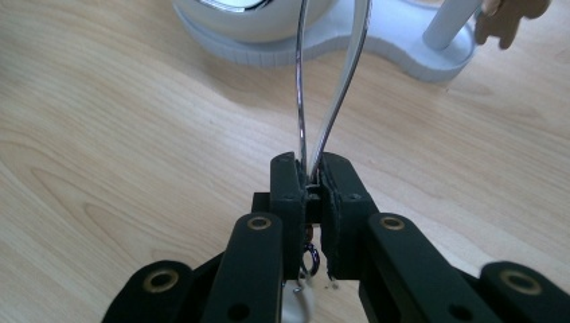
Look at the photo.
For this image, is the camera closer to the brown tag at column 506, row 18 or not, when compared with the spot at pixel column 100, row 76? Yes or no? yes
Which one is deeper in the image, the spot at pixel column 355, row 244 or the spot at pixel column 417, row 197? the spot at pixel column 417, row 197
distance from camera to the stand at column 395, row 41? I need it in cm. roughly 21.3 cm
